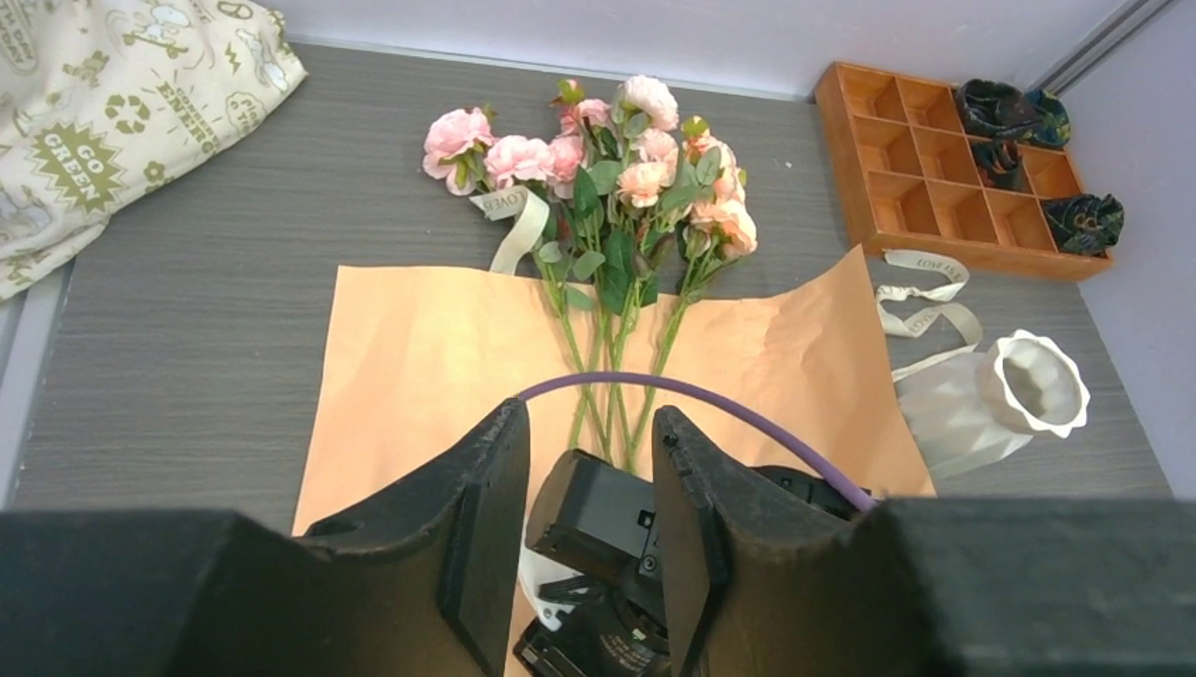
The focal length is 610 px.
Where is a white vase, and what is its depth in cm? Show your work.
Location: (995, 398)
Opposite edges: (976, 355), (1015, 450)
Span in pixels = sqrt((1015 - 976)^2 + (450 - 355)^2) = 103 px
Physical span: about 6.7 cm
Distance from the camera = focal length * physical span / span in pixels = 610 * 6.7 / 103 = 39.7 cm
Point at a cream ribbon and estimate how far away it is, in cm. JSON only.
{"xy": [911, 260], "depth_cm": 71.5}
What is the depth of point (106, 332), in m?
0.48
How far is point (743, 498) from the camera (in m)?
0.08
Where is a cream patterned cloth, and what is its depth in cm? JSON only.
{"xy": [143, 81], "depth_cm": 49.2}
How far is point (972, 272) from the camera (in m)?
0.74
